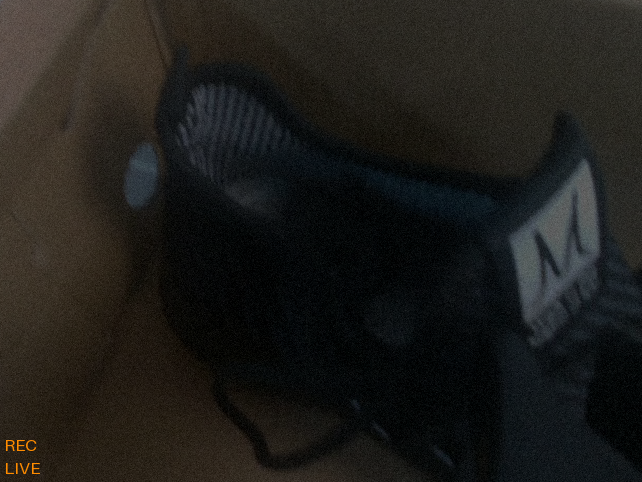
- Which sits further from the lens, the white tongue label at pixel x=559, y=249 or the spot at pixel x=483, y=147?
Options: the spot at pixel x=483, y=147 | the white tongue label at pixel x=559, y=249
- the spot at pixel x=483, y=147
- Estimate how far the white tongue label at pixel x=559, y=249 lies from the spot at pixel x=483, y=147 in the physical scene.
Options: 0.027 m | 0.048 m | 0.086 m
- 0.086 m
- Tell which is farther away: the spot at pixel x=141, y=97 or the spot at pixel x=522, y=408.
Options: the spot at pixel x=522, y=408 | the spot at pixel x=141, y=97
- the spot at pixel x=141, y=97
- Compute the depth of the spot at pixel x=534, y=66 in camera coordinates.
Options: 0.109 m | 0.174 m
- 0.174 m
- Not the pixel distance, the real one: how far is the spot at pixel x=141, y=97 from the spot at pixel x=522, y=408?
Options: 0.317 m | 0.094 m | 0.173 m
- 0.173 m
